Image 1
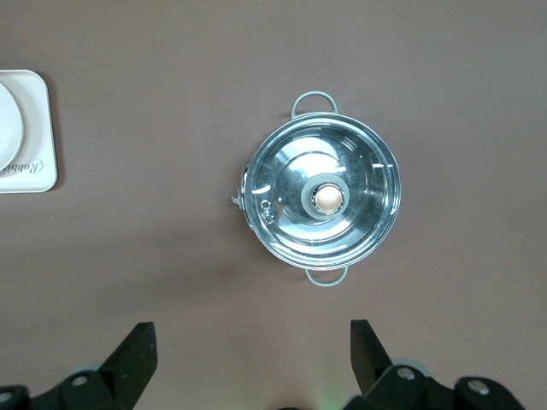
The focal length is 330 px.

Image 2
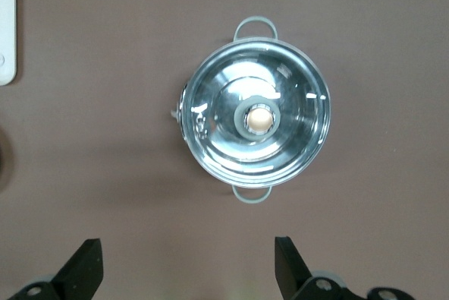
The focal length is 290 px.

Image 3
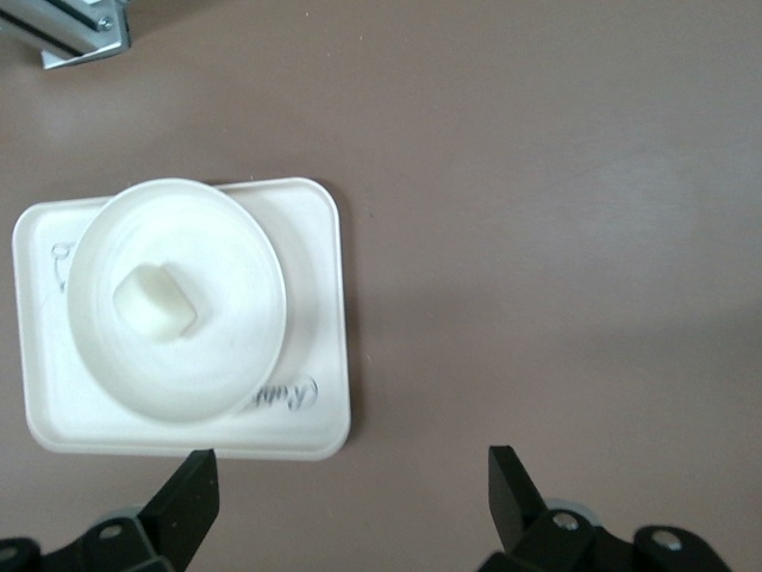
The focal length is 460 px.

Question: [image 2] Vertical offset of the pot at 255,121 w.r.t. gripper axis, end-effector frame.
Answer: Up by 4.9cm.

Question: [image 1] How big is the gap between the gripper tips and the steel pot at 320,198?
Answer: 31.0cm.

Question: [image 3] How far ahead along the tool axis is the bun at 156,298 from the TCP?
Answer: 19.8cm.

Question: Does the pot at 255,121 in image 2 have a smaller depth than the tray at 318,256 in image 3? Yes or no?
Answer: No.

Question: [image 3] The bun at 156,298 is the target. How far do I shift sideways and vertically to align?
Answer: Left by 16.3cm, up by 2.9cm.

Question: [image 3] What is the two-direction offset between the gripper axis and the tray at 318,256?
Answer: Left by 3.8cm, up by 6.1cm.

